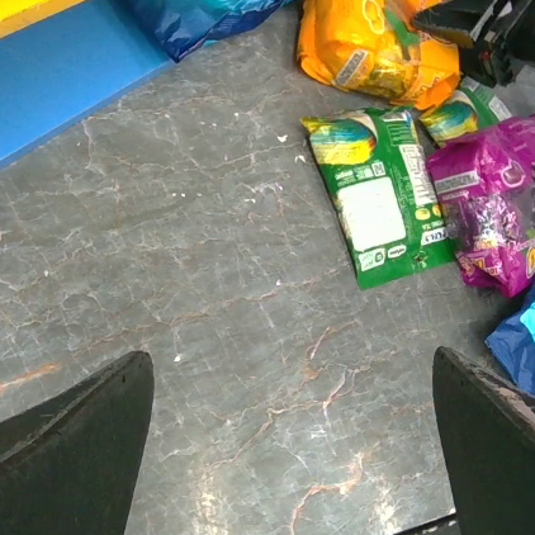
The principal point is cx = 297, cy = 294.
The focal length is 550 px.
The camera defines the axes x right, y down, z forward. What's the position of the smaller green packet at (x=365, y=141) relative to it in cm?
(6.2, -13.9, 49.7)

